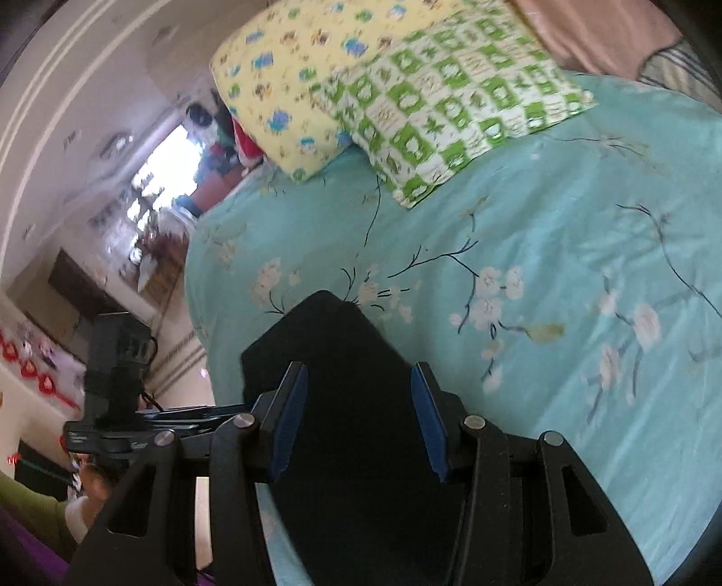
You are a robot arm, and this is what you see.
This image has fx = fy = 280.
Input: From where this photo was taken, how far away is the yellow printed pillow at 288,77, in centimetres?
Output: Roughly 29.4 centimetres
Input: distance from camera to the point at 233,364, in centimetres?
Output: Roughly 27.6 centimetres
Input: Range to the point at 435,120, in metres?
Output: Roughly 0.260 metres
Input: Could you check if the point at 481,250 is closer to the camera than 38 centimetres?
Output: Yes
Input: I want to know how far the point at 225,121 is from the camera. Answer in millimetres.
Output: Roughly 1827 millimetres
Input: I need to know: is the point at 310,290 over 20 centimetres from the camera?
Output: Yes
